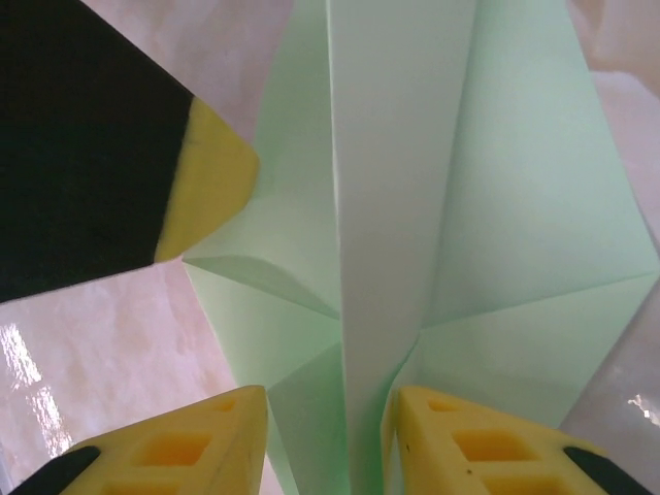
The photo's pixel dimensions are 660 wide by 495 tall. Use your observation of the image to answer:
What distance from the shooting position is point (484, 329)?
0.347ft

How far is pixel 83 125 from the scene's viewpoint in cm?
6.3

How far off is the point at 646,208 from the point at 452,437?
72mm

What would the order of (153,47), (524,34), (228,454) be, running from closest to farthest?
(228,454) < (524,34) < (153,47)

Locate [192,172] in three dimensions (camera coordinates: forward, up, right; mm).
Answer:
(87, 17, -30)

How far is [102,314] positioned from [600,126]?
0.186 metres

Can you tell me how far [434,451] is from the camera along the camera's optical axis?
0.063 meters

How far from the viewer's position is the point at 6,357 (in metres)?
0.196

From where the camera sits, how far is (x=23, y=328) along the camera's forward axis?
0.193 meters

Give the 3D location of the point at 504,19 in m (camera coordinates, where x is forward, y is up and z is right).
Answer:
(0.112, 0.065, 0.049)

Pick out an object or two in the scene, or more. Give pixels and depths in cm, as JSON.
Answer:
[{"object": "pale green paper plane", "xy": [516, 196], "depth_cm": 10.4}]

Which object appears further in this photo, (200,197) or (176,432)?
(200,197)

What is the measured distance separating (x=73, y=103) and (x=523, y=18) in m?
0.112

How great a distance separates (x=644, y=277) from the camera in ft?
0.302

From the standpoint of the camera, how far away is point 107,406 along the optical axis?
161mm

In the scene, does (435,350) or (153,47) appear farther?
(153,47)

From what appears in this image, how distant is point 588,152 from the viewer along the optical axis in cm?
10.0

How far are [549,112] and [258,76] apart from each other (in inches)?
3.82
